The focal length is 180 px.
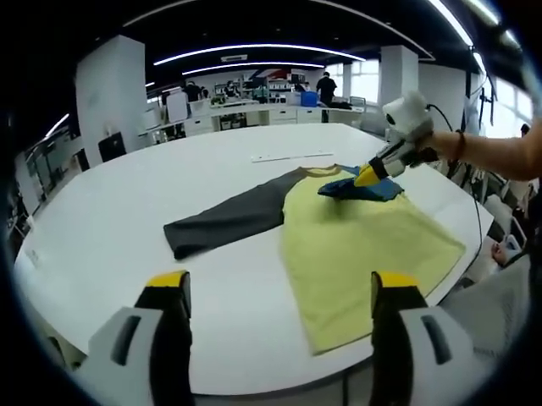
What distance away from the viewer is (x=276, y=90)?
539.0 centimetres

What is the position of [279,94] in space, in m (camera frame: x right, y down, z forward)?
(-0.004, -3.487, 5.208)

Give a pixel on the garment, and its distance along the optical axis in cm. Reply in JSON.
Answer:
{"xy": [356, 245], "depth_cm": 27.5}

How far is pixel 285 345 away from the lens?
0.16 meters

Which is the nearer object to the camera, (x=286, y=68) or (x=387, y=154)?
(x=387, y=154)

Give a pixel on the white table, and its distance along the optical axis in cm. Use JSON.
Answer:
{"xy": [127, 211], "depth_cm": 36.3}

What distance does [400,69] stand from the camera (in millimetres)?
2526

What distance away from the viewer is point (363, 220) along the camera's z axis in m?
0.33

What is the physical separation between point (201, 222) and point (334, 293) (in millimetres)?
260

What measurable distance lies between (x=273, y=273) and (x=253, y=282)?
3.2 centimetres

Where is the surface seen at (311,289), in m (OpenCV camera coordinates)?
(0.043, 0.123, 0.218)

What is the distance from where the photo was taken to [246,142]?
778 millimetres

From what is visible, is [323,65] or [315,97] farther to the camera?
[323,65]

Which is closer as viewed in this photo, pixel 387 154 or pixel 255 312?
pixel 255 312

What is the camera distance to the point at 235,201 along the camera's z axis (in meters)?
0.39

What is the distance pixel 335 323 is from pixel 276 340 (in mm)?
75

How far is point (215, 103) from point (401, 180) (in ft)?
17.43

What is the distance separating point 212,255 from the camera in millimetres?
269

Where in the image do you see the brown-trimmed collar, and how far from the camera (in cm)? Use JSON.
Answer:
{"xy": [322, 172], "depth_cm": 49.7}

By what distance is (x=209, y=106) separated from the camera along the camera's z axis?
2.08m
